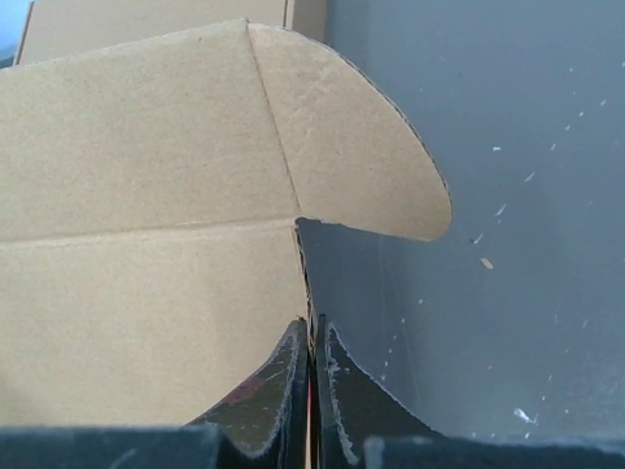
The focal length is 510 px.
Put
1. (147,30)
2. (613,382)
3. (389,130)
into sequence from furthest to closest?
(147,30)
(613,382)
(389,130)

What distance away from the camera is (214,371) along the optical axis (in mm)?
203

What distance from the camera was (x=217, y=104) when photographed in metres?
0.145

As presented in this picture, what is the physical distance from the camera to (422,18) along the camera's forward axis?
378 mm

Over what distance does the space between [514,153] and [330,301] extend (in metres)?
0.151

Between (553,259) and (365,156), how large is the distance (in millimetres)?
199

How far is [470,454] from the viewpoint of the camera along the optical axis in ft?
0.104

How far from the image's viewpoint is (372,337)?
31.8 centimetres

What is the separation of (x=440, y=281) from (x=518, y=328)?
5.3 centimetres

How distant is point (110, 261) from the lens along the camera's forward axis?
0.616ft

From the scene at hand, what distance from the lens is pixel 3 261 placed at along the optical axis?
20.0cm

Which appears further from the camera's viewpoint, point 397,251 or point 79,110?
point 397,251

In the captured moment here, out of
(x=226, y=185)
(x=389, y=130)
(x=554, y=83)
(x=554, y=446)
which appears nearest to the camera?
(x=554, y=446)

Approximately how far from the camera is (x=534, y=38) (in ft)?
1.114

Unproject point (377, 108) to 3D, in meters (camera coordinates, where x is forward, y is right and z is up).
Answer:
(0.136, 0.017, 0.033)

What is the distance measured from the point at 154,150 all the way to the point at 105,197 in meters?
0.029

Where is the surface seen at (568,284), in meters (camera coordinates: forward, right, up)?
(0.285, 0.147, -0.029)

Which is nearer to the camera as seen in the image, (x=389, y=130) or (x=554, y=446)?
(x=554, y=446)

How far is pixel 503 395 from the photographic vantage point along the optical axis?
27.9 cm

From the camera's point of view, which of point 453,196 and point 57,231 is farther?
point 453,196

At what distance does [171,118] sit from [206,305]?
0.232 feet

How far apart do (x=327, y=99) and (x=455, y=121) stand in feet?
0.750

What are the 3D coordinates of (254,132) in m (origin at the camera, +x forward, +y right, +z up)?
(0.148, -0.016, 0.029)
